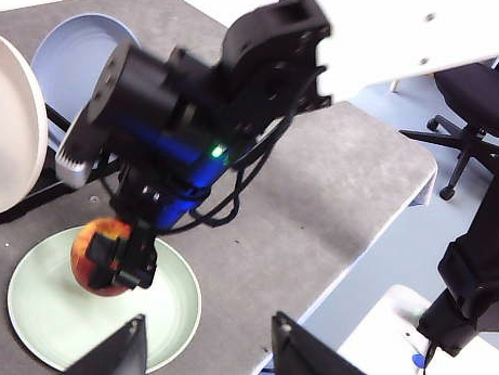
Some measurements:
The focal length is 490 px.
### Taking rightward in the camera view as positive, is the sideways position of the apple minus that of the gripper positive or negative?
Negative

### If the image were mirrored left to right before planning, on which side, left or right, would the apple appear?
Right

